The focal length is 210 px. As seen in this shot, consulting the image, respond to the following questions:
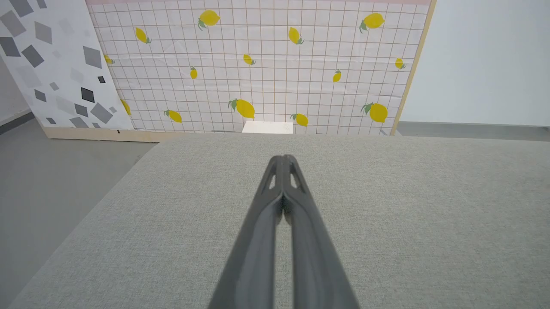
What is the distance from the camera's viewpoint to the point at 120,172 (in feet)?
3.100

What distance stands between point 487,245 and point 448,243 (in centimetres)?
4.7

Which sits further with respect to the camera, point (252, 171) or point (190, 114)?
point (190, 114)

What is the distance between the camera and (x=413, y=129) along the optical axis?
3.830 feet

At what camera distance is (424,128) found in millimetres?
1157

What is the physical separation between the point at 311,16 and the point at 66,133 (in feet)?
4.547

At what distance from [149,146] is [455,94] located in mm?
1591

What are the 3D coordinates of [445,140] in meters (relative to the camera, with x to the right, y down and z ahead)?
(0.368, -0.013, 0.444)

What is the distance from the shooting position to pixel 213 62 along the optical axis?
0.857m

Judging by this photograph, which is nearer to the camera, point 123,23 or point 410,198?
point 410,198

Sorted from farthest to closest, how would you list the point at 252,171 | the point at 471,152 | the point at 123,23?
the point at 123,23
the point at 471,152
the point at 252,171

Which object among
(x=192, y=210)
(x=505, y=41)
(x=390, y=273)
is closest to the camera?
(x=390, y=273)

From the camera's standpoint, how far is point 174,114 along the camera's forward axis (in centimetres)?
100.2

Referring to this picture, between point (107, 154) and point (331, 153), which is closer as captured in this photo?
point (331, 153)

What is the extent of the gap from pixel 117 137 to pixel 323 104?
3.539 ft

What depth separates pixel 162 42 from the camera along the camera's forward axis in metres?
0.821

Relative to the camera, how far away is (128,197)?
0.315m

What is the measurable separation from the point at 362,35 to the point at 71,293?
37.98 inches

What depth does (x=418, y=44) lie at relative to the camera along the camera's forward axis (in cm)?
77.4

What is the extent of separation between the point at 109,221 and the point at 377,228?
34.8 cm

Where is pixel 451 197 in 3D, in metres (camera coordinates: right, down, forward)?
(0.253, 0.072, 0.293)

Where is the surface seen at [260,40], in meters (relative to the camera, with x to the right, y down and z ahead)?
(-0.051, -0.405, 0.802)

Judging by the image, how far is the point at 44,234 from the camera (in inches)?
27.79
